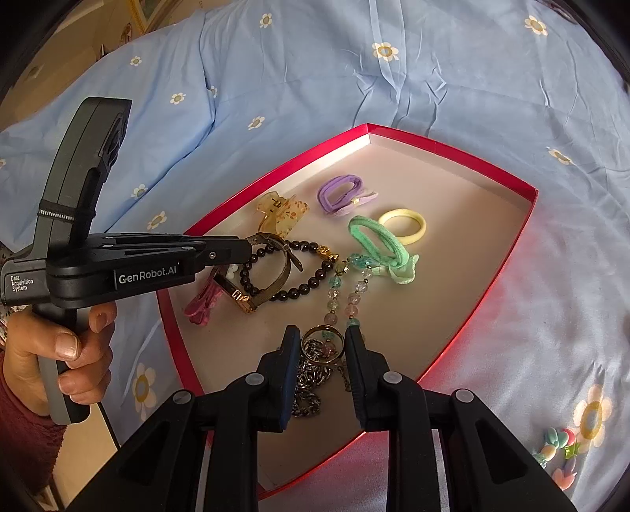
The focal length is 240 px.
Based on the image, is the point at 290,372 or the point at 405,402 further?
the point at 290,372

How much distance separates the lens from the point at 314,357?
131 mm

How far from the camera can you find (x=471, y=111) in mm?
255

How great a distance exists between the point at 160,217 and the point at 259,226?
289 mm

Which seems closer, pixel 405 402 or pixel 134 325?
pixel 405 402

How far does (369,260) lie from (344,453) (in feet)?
0.38

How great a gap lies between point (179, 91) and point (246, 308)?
78.1 centimetres

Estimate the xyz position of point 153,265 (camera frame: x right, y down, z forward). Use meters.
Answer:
(-0.077, -0.002, 0.092)

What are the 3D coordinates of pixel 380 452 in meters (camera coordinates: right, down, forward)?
(0.029, 0.088, 0.090)

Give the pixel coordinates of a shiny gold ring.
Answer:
[323, 343]

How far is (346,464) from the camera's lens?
0.09 metres

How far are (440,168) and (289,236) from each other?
0.550 ft

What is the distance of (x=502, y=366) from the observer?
0.318 feet

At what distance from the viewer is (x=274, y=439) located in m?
0.11

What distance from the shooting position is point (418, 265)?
0.15m

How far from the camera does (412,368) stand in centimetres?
11.5

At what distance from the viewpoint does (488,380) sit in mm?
95

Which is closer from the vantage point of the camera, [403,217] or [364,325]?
[364,325]

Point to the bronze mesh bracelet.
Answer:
(276, 276)
